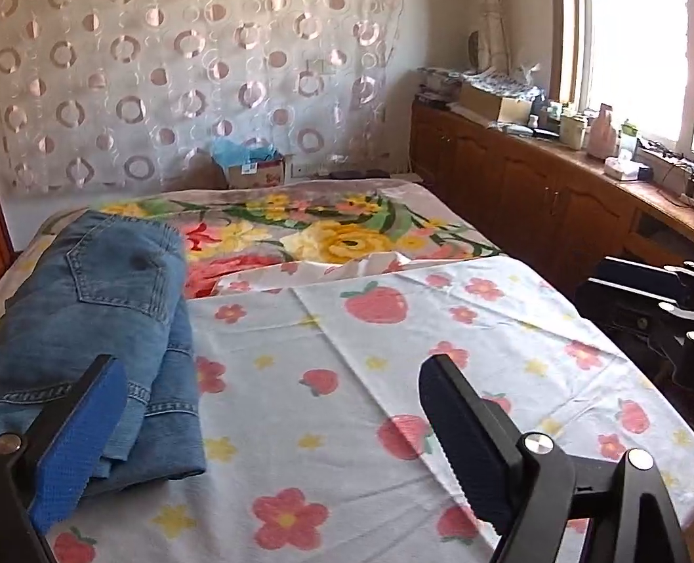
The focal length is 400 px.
Quick one: pixel (560, 128) or pixel (264, 134), which is farther out from the camera? pixel (264, 134)
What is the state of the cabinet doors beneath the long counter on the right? They are shut.
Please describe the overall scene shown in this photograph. The photograph shows a room in which a white cloth printed with strawberries and flowers is spread across the foreground, with folded blue denim lying on it and dark gripper fingers visible at the lower edge. Behind it lies a colourful floral cover, and a patterned curtain hangs along the back wall. To the right, a long wooden cabinet beneath a bright window holds bottles, boxes and other assorted items.
Is the strawberry-print sheet near (348, 406) less than 19 centimeters away from where the picture was taken? Reply YES or NO. NO
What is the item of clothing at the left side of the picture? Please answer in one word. Jeans
